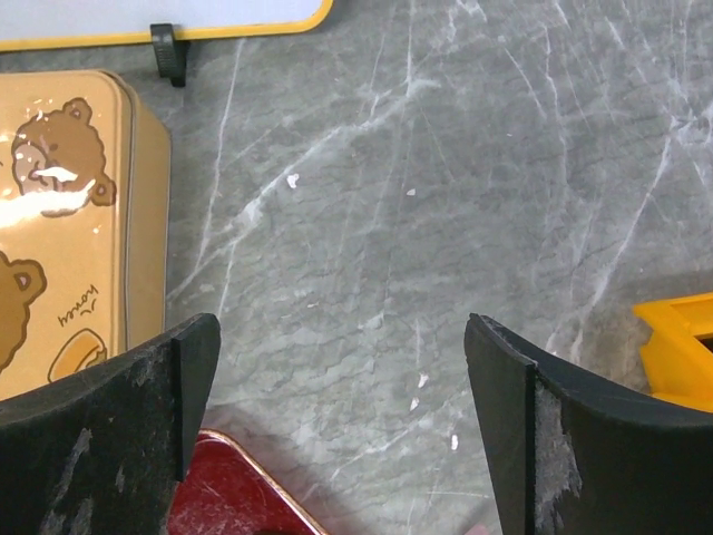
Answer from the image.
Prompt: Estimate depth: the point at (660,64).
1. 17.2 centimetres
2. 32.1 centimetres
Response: 2

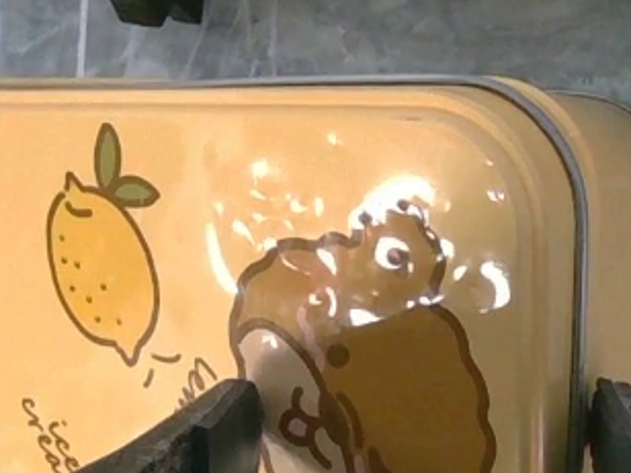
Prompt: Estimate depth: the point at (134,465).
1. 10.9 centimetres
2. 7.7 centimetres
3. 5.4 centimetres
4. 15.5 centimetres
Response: 1

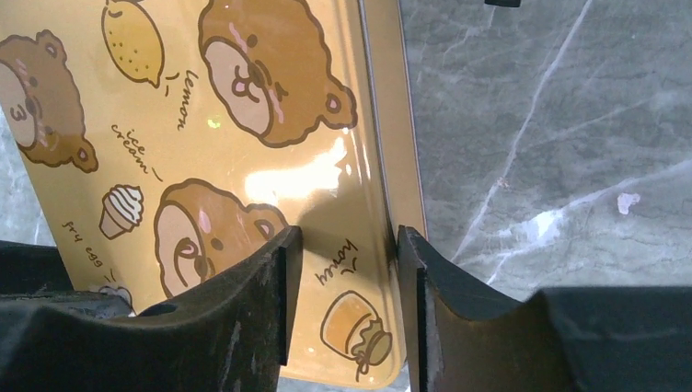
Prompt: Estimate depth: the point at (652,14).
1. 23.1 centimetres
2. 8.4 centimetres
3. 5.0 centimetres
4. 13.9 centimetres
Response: 4

